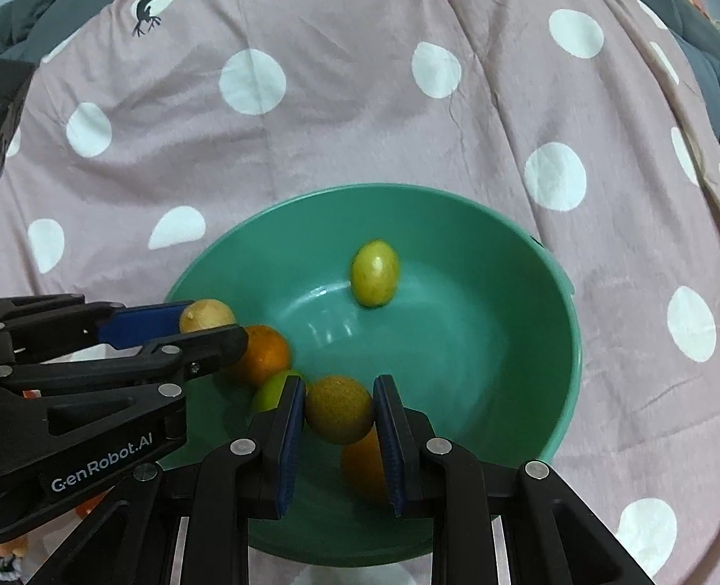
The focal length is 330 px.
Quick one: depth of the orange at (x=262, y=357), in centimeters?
18.2 centimetres or so.
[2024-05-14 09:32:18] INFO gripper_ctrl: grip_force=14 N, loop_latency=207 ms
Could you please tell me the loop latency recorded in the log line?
207 ms
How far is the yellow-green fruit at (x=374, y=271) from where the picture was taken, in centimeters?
That's 21.3 centimetres.
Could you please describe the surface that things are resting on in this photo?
They are on a greyish-pink cloth with white polka dots.
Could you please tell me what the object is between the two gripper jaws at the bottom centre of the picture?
A small, round, brownish-yellow fruit
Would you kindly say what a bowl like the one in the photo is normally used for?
It is normally used for holding food or other small items.
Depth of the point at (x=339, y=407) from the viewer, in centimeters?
It's 10.6 centimetres away.
